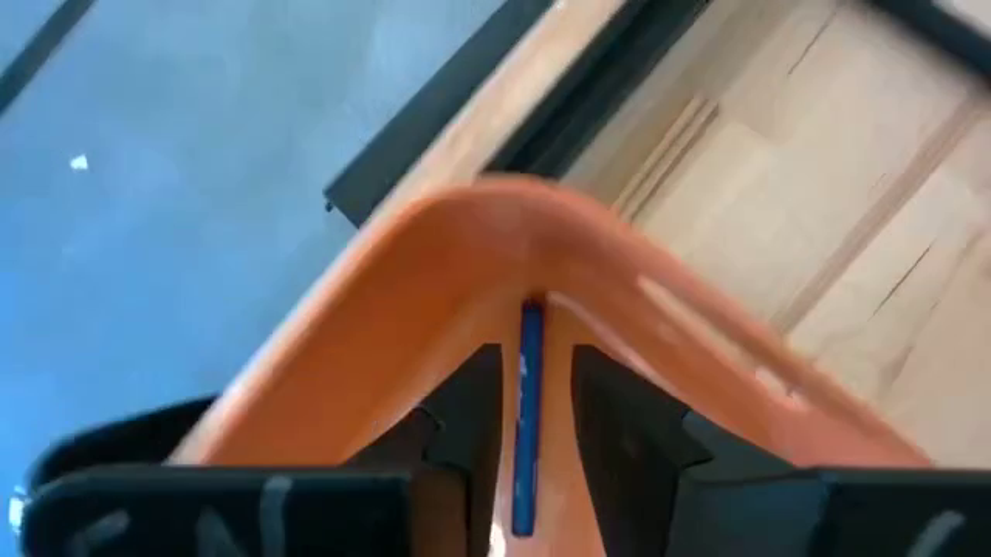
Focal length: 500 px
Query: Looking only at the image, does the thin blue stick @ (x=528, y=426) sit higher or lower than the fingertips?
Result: lower
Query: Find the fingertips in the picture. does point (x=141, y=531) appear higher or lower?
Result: lower
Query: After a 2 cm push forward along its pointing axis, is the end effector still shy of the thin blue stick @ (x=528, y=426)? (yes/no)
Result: yes
